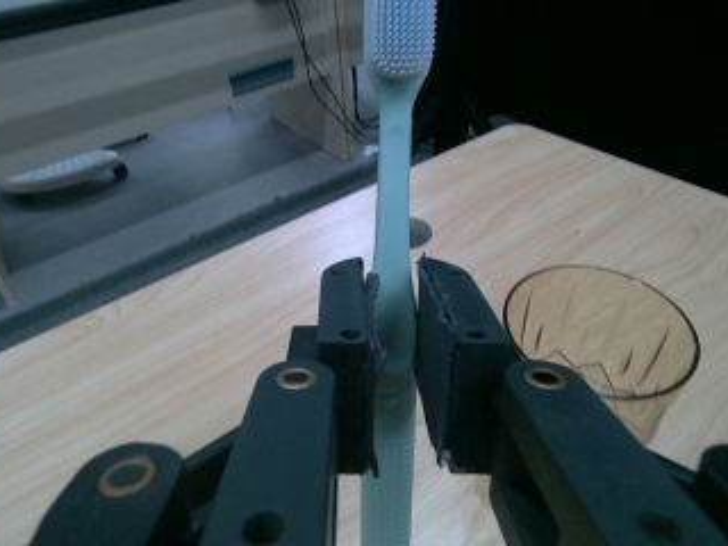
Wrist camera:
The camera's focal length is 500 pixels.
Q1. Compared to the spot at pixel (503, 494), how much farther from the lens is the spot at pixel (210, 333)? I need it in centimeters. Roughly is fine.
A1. around 29 centimetres

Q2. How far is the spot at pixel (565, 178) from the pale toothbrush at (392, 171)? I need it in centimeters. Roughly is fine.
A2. around 44 centimetres

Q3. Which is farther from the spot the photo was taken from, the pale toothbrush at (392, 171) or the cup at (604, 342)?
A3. the cup

